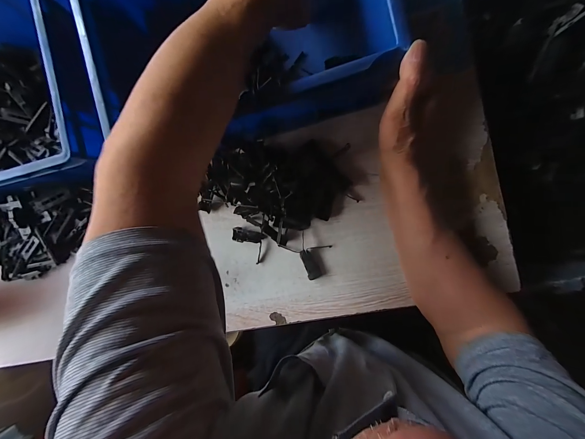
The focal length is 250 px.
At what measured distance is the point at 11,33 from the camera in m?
0.394

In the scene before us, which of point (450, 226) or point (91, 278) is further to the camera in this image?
point (450, 226)

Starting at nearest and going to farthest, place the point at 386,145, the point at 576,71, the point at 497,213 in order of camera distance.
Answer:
the point at 386,145 < the point at 497,213 < the point at 576,71

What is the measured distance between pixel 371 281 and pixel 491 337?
0.480 ft

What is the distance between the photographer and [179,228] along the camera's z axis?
0.621 ft

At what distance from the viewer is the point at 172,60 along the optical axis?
200 mm

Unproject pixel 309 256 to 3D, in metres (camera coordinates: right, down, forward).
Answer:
(0.026, 0.056, 0.381)

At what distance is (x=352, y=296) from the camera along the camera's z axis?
37.8cm

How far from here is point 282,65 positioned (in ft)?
1.212

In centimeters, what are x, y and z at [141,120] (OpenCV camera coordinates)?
(-10.9, -7.1, 18.1)

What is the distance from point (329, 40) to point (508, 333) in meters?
0.418

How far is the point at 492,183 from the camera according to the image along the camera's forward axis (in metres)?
0.341

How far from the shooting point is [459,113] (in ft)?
1.103

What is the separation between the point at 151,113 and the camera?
183 mm

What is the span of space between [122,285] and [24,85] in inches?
19.49

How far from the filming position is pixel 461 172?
34.5 cm

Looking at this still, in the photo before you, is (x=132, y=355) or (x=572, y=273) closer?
(x=132, y=355)

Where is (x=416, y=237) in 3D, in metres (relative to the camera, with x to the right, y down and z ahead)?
(0.150, 0.022, 0.303)

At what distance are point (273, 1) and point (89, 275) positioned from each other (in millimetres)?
301

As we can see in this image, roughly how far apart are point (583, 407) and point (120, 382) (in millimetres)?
341

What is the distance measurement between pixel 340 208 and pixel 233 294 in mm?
220

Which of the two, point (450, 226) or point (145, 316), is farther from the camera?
point (450, 226)

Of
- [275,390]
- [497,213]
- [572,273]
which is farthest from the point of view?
[572,273]
